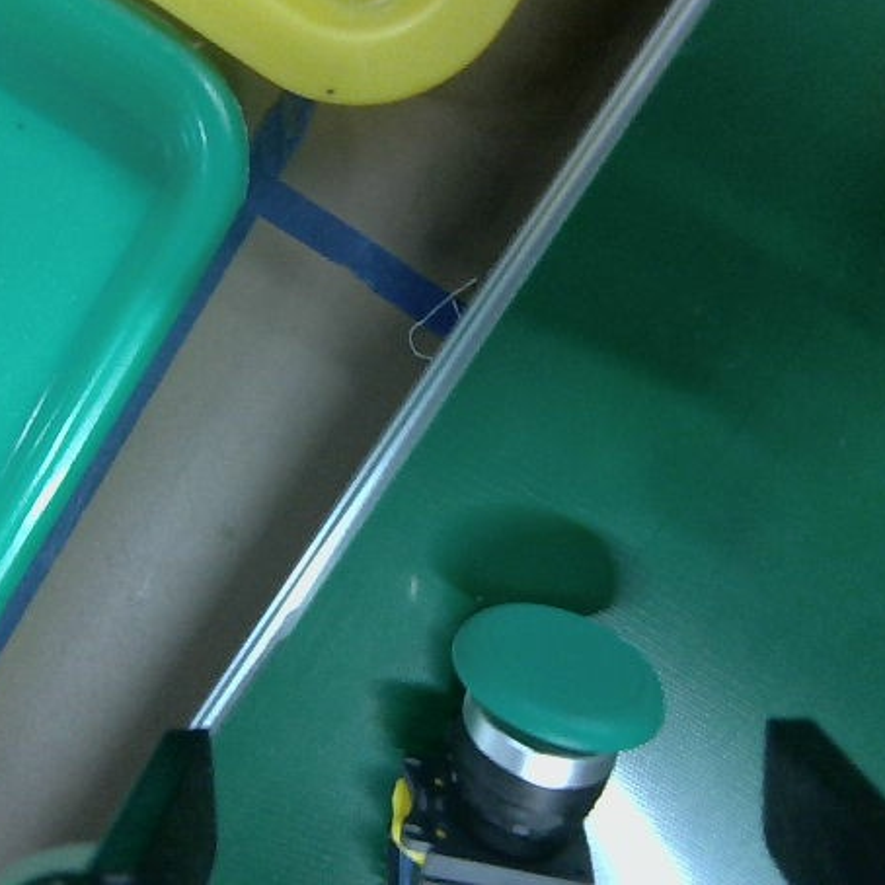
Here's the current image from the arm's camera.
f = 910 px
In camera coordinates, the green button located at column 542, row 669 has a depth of 17.3 centimeters.
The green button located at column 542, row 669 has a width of 2.6 centimeters.
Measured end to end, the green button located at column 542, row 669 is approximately 4.1 centimeters.
